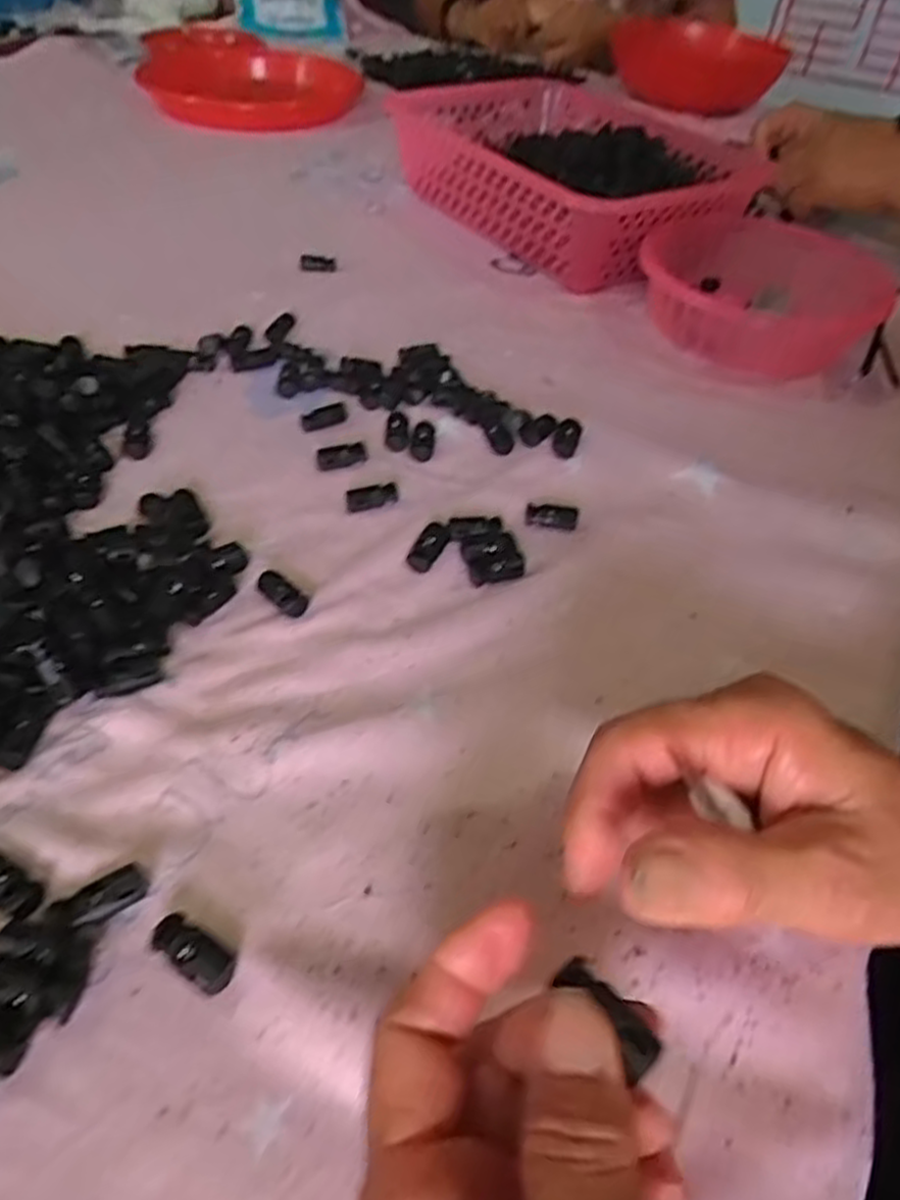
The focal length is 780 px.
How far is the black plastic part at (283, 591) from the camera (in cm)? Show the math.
Edge pixels: (260, 574), (304, 613)
Real span ≈ 2.7 cm
Span in pixels = √((304 − 260)² + (613 − 574)²) = 59 px
Distance = focal length × real span / span in pixels = 780 × 2.7 / 59 = 35.7 cm
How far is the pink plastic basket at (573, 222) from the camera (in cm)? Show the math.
Edge pixels: (393, 94), (702, 216)
Real span ≈ 29.3 cm
Span in pixels = √((702 − 393)² + (216 − 94)²) = 332 px
Distance = focal length × real span / span in pixels = 780 × 29.3 / 332 = 68.8 cm
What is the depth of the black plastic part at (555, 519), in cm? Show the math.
Edge pixels: (524, 512), (578, 520)
Real span ≈ 2.9 cm
Span in pixels = √((578 − 524)² + (520 − 512)²) = 55 px
Distance = focal length × real span / span in pixels = 780 × 2.9 / 55 = 41.1 cm
